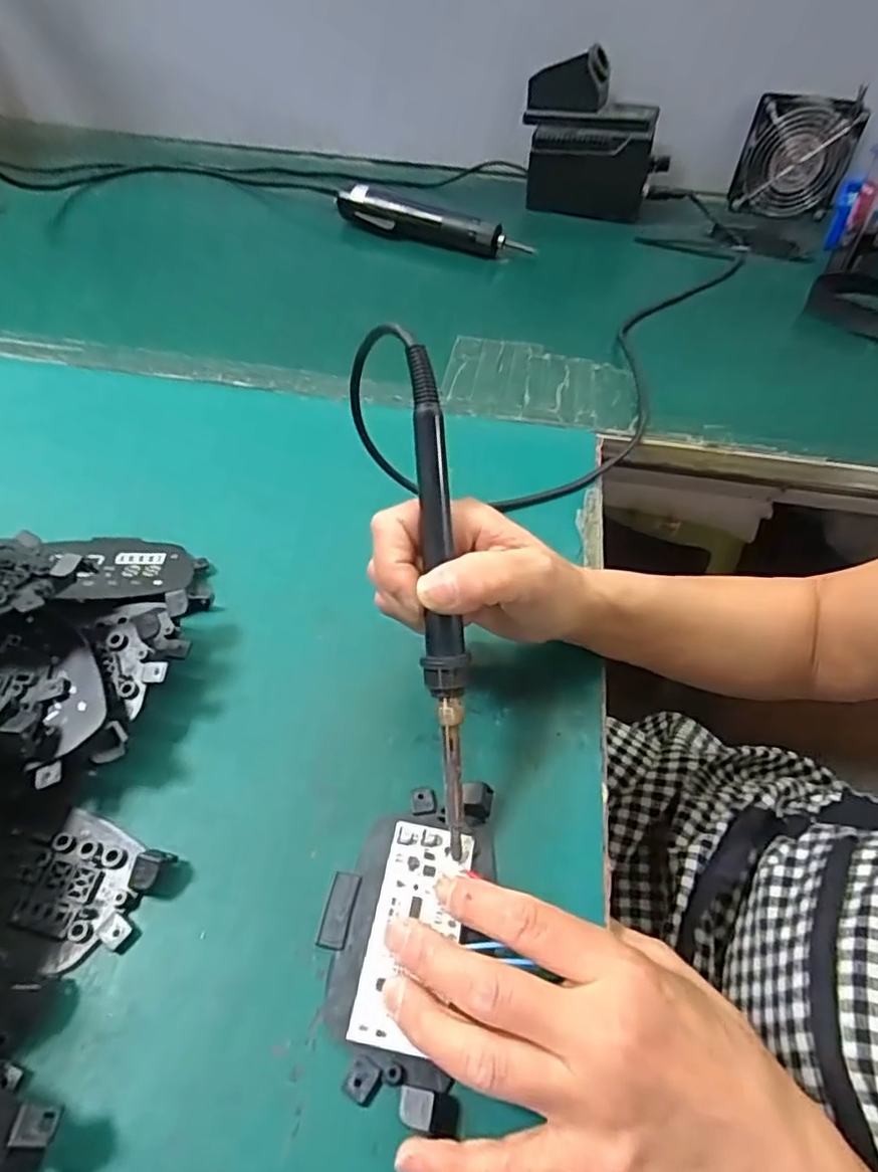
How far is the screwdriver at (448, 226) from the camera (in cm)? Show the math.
Opposite edges: (336, 197), (532, 255)
True size parallel to the image plane ≈ 22.9 cm
Size in the image = √((532 − 336)² + (255 − 197)²) = 204 px
Focal length ≈ 630 px
Depth = focal length × true size ÷ size in the image = 630 × 22.9 ÷ 204 = 70.7 cm
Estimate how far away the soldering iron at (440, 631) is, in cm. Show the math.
Opposite edges: (423, 348), (454, 861)
True size parallel to the image plane ≈ 21.7 cm
Size in the image = √((454 − 423)² + (861 − 348)²) = 514 px
Depth = focal length × true size ÷ size in the image = 630 × 21.7 ÷ 514 = 26.6 cm
